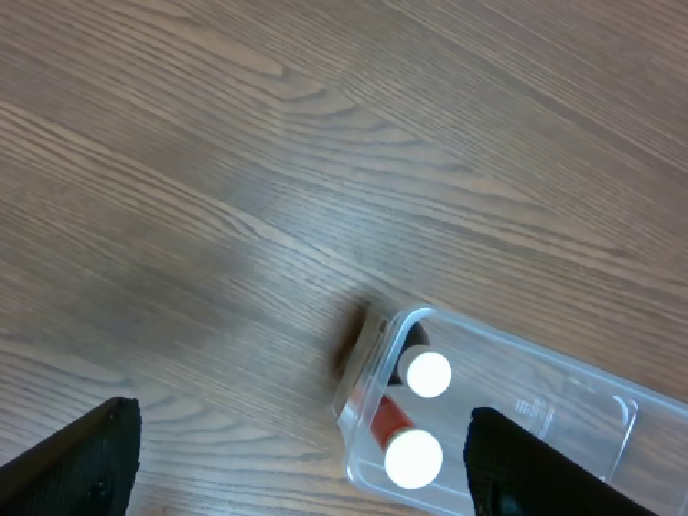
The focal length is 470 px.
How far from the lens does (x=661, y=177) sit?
47.7 cm

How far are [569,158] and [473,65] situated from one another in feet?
0.41

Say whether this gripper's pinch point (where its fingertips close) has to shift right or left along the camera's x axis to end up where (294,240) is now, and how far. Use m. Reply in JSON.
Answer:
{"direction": "left", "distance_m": 0.033}

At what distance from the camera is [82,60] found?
340 millimetres

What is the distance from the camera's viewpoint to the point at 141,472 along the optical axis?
36.8cm

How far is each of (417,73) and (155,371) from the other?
336 mm

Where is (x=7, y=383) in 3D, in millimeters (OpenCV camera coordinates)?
(-263, 98, 338)

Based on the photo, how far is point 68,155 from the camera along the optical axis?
1.119 feet

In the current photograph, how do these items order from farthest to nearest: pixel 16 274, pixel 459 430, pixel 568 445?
1. pixel 568 445
2. pixel 459 430
3. pixel 16 274

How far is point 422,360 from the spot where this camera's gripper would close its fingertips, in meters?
0.22

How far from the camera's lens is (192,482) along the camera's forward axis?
379mm

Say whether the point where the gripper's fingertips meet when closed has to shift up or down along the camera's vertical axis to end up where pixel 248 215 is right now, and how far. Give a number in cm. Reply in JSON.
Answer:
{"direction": "up", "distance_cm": 6.9}

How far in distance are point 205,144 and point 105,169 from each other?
81mm

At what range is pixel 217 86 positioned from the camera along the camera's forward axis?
14.46 inches

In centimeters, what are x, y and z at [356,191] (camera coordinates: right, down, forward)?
(0.9, -5.7, 40.1)

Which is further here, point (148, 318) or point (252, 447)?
point (252, 447)

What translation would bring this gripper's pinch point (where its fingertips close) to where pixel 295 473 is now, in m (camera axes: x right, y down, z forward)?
(-0.033, 0.154, 0.307)

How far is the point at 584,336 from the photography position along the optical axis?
465mm

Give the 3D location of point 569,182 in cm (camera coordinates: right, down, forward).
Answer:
(20.8, -7.0, 45.2)

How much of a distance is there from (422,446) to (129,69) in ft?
1.12

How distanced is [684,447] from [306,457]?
390 millimetres

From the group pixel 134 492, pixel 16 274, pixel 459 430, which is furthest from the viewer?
pixel 459 430

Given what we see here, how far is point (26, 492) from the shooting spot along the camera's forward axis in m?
0.06

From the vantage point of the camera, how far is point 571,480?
6.6 centimetres

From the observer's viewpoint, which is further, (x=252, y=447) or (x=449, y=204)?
(x=449, y=204)

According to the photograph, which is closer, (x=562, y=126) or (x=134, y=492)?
(x=134, y=492)

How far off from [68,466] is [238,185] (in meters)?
0.33
